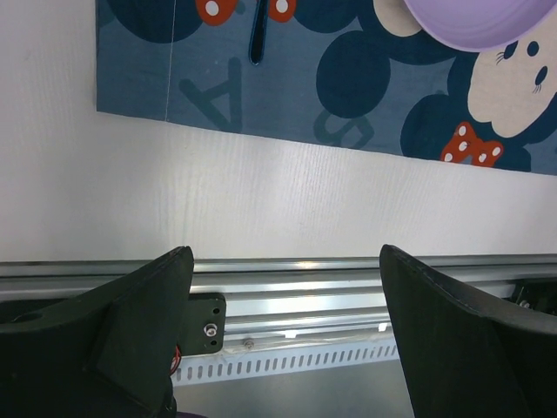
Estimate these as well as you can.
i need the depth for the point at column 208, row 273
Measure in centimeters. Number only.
33.4
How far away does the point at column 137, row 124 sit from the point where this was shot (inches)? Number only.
10.4
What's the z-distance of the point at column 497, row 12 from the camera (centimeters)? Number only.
30.4
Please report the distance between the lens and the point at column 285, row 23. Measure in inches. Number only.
10.4
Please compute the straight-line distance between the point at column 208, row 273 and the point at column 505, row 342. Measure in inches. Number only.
11.7
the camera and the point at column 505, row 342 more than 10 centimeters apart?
No.
